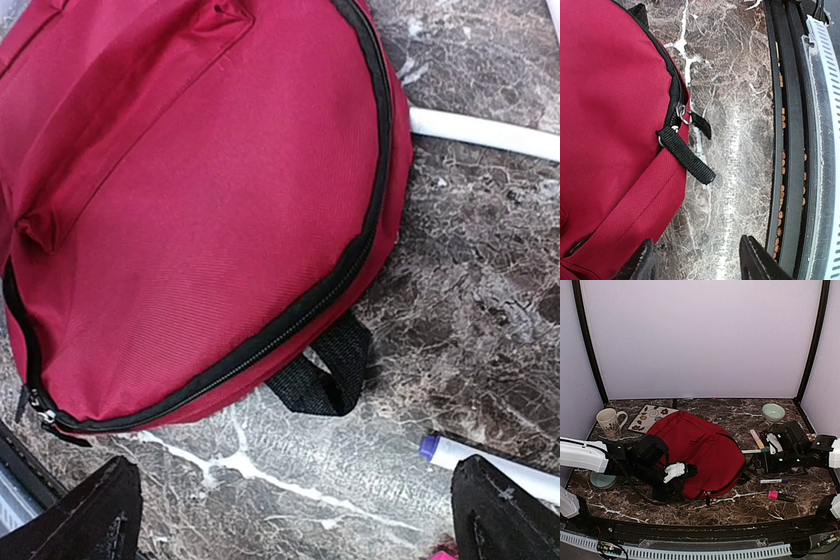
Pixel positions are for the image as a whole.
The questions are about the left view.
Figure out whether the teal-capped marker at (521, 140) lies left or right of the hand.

The teal-capped marker at (521, 140)? right.

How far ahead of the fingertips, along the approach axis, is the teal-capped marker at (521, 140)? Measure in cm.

Roughly 11.0 centimeters ahead of the tips.

